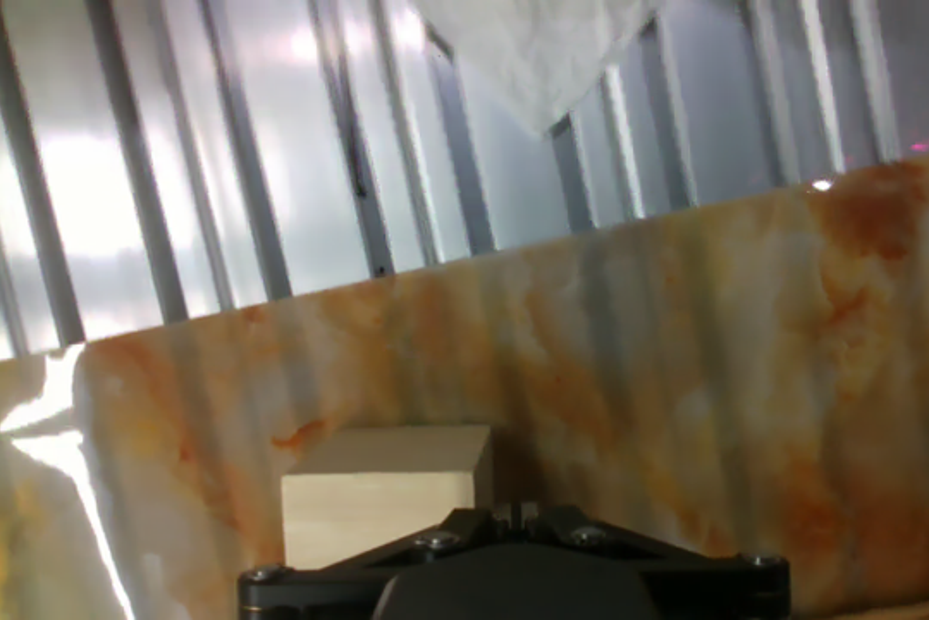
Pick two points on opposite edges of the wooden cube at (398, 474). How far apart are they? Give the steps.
Real span ≈ 7.1 cm
Edges: (282, 516), (490, 442)
Apparent span = √((490 − 282)² + (516 − 442)²) = 221 px
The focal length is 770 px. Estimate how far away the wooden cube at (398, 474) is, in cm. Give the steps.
Depth = focal length × real span ÷ apparent span = 770 × 7.1 ÷ 221 = 24.7 cm
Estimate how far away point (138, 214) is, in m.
0.296
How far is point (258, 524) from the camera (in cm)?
30.5
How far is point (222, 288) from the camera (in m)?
0.299
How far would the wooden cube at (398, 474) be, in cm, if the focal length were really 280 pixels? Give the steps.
Depth = focal length × real span ÷ apparent span = 280 × 7.1 ÷ 221 = 9.0 cm
